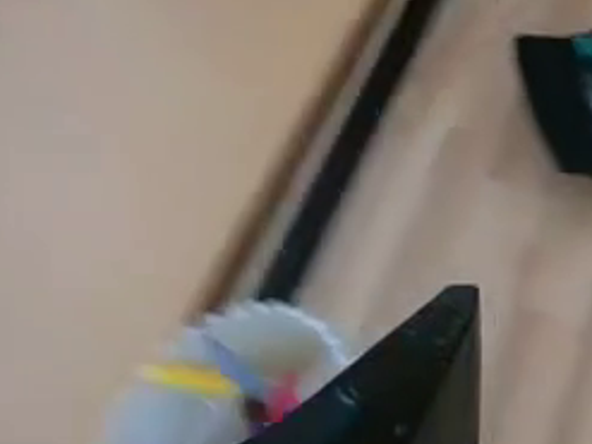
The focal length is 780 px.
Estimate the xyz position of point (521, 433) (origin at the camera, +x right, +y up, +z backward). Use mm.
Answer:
(116, -110, -390)

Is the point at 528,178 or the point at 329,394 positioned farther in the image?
the point at 528,178

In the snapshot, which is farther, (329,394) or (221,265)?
(221,265)

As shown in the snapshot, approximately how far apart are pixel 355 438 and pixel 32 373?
55.1 cm

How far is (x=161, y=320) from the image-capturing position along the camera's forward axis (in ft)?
1.817

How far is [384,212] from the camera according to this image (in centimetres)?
51.3

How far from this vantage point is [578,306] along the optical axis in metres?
0.412

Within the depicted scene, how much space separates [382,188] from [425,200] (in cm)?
3.5

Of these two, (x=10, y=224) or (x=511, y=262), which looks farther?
(x=10, y=224)

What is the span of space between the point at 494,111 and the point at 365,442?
480 millimetres

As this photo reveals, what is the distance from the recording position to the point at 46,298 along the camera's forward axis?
61.6 cm

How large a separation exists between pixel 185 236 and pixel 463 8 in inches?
10.61

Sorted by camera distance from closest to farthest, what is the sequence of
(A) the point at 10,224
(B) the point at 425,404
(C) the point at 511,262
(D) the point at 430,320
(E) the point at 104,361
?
(B) the point at 425,404
(D) the point at 430,320
(C) the point at 511,262
(E) the point at 104,361
(A) the point at 10,224

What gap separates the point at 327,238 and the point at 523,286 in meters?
0.142

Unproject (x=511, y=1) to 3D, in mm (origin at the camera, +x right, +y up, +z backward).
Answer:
(163, 169, -568)

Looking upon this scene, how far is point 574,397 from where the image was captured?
1.268ft

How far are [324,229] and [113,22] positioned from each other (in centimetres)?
38.5

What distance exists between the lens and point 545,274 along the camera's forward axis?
1.419 ft

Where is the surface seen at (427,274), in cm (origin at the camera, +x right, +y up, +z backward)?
(8.1, -3.2, -47.1)

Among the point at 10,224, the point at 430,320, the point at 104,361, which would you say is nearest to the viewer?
the point at 430,320

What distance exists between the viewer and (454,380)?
0.082 m

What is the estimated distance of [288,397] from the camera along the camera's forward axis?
1.045ft

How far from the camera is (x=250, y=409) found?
12.51 inches
